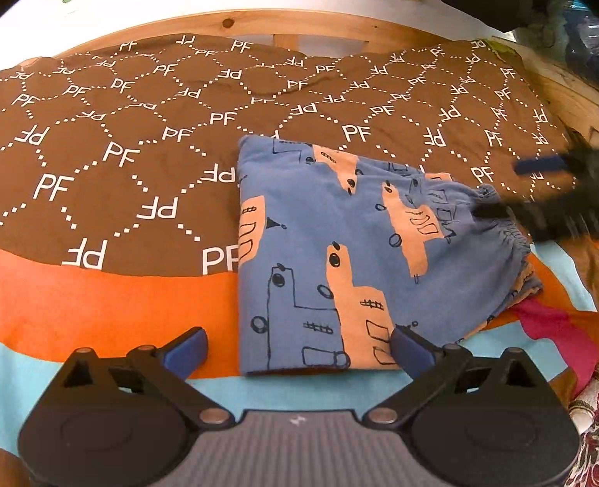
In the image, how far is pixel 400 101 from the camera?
1.141ft

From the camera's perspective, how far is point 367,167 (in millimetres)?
242

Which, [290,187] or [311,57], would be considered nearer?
[290,187]

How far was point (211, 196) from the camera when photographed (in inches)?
9.07

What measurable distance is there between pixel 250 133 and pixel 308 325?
243 mm

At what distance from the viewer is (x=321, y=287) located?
0.15 m

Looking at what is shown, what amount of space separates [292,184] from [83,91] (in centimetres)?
29.1

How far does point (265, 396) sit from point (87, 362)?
0.268ft

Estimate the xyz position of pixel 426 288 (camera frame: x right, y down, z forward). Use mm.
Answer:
(79, 27, 166)

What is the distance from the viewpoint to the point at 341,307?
0.14m

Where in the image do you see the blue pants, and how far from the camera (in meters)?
(358,260), 0.169 meters

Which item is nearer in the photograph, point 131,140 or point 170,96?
point 131,140

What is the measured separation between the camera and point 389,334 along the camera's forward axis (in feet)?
0.46

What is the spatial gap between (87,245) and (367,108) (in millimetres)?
332

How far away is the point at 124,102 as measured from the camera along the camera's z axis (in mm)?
273

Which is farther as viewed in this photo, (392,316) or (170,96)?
(170,96)

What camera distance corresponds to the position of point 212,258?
0.18 metres

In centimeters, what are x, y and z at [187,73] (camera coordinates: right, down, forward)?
(-15.6, -24.2, 33.5)
